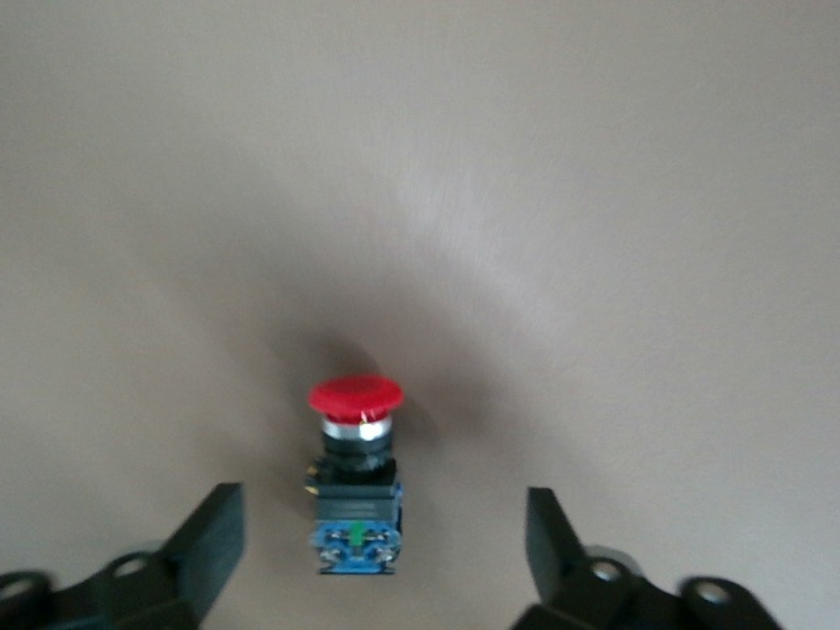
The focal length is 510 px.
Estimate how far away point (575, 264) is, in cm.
22.2
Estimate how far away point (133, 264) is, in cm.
22.3
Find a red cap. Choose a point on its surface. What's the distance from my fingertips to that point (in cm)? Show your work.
Where the fingertips would meet: pixel (389, 501), depth: about 16.4 cm
Red cap: pixel (365, 397), depth: about 20.3 cm
Ahead = object depth - fingertip depth = 20.3 - 16.4 = 3.9 cm
Right of the fingertips: about -1.2 cm
Down from the fingertips: about -2.8 cm
Distance = sqrt(ahead^2 + right^2 + down^2) = sqrt(3.9^2 + (-1.2)^2 + (-2.8)^2) = 4.9 cm
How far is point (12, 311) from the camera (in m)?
0.224
